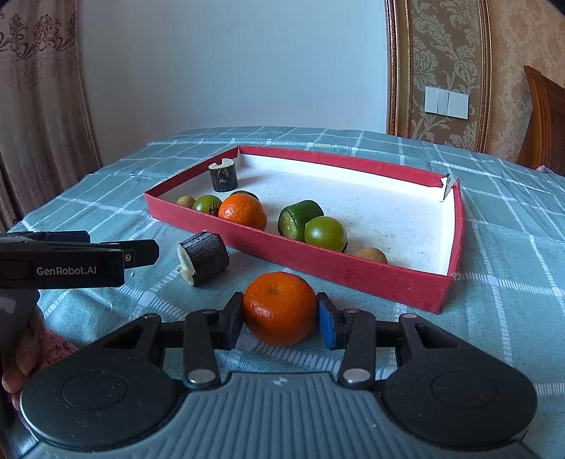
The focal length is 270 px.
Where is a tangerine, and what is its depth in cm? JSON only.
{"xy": [279, 302], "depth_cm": 12.2}
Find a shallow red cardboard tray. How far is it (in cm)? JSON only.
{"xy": [418, 289], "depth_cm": 15.4}
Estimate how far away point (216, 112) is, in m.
0.879
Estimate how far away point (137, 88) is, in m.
0.840
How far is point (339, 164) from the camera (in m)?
0.337
